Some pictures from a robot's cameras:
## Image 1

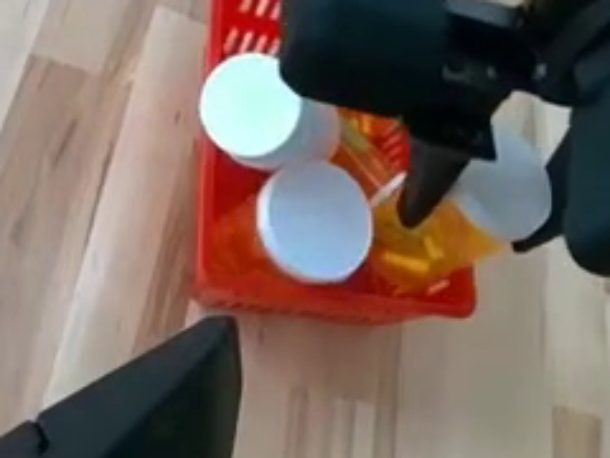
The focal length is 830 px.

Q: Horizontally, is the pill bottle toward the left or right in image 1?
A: right
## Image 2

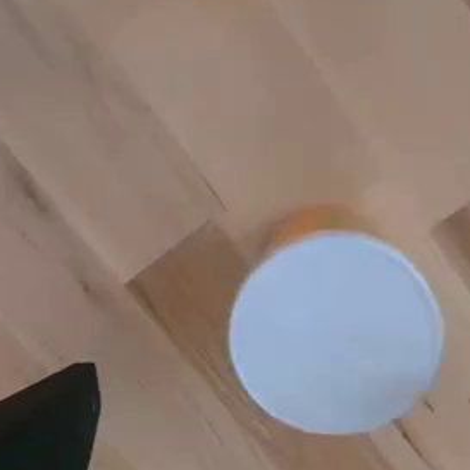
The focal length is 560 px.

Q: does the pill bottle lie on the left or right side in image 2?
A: right
